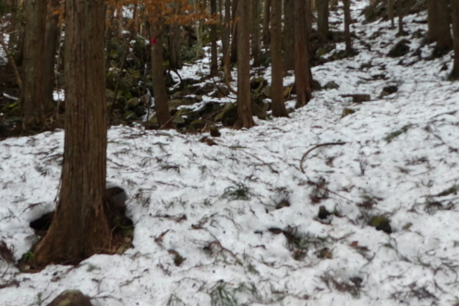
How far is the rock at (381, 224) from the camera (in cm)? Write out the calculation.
Edges: (367, 222), (391, 230)
True span ~ 26.0 cm
Apparent span = sqrt((391 - 367)**2 + (230 - 222)**2) = 25 px
Focal length ~ 470 px
Distance from the camera = focal length * true span / apparent span = 470 * 26.0 / 25 = 488.8 cm
